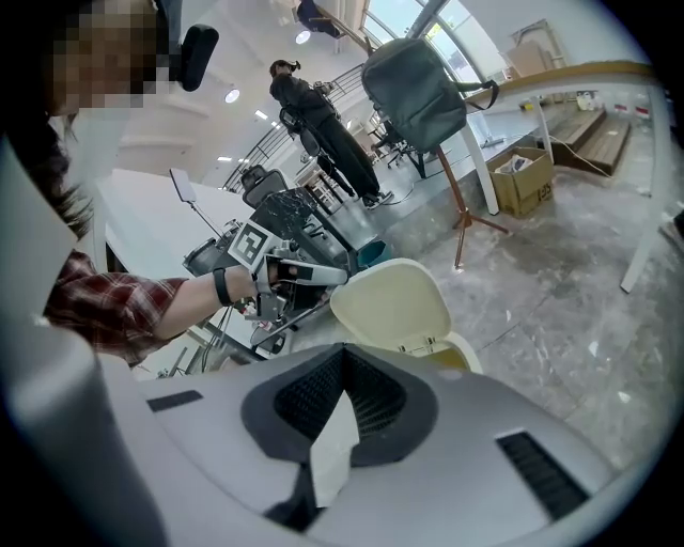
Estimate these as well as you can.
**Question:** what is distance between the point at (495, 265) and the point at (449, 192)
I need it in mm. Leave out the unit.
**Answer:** 562

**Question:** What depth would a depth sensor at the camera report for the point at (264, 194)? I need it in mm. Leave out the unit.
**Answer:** 1564

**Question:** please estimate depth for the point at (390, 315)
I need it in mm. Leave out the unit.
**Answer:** 294

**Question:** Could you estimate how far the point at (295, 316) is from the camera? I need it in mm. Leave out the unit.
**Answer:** 911

